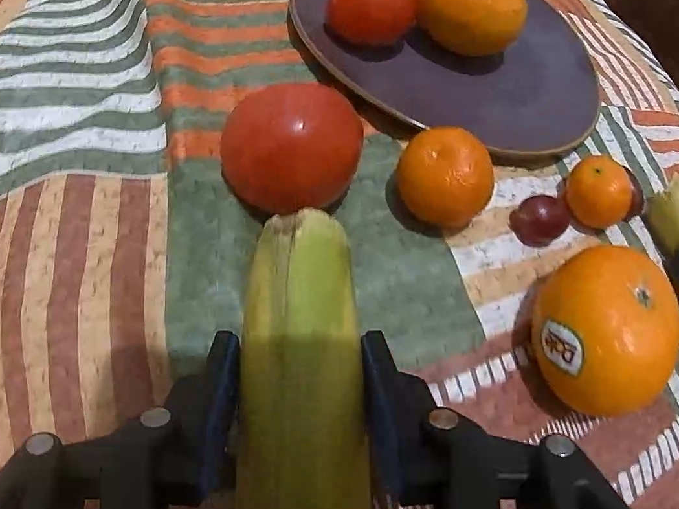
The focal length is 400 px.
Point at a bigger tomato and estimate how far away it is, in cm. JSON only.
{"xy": [292, 141], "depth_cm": 12.4}
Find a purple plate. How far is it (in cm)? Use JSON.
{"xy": [529, 100], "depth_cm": 18.5}
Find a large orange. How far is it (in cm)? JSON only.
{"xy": [604, 316], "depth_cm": 9.4}
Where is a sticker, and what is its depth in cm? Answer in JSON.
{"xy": [561, 346], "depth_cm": 10.3}
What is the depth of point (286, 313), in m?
0.102
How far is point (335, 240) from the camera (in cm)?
11.6
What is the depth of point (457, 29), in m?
0.171
